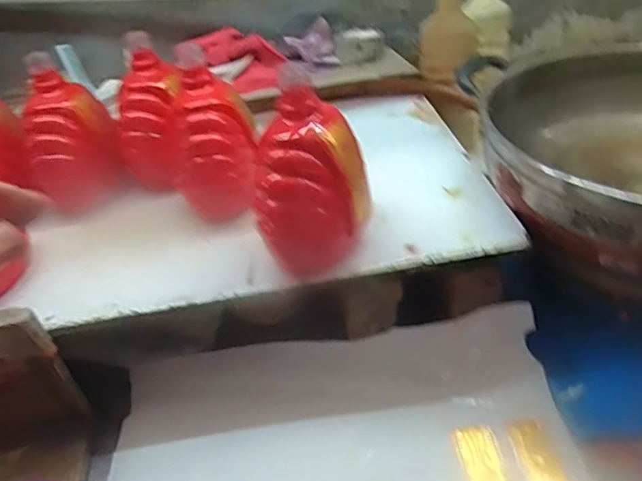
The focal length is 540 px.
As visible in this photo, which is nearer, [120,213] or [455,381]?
[455,381]

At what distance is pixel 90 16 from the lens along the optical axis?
818mm

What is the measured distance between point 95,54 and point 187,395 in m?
0.607

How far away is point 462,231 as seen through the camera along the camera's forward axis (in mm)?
493

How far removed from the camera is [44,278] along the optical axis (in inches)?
21.72

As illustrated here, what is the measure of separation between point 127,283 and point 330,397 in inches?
8.88

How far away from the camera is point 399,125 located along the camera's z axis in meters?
0.688

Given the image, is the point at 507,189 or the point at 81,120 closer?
the point at 507,189

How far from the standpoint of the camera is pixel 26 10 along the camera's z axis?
30.96 inches

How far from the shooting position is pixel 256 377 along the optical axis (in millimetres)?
535

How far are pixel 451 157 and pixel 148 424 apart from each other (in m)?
0.426

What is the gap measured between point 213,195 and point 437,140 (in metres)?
0.276

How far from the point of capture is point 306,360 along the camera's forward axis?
1.724ft

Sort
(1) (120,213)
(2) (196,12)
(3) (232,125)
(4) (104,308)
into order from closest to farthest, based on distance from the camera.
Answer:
(4) (104,308), (3) (232,125), (1) (120,213), (2) (196,12)

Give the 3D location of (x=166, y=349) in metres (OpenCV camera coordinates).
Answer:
(-0.164, 0.117, 0.579)

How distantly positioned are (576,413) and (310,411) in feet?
0.781

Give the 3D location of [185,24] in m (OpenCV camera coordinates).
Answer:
(-0.223, -0.356, 0.894)

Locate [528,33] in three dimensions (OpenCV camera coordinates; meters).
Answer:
(0.394, -0.393, 1.031)

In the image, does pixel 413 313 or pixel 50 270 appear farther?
pixel 50 270

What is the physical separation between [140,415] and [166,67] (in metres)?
0.366

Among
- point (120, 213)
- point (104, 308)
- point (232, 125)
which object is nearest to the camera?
point (104, 308)

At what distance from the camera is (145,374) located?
55.9 centimetres

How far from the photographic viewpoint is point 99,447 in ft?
1.626
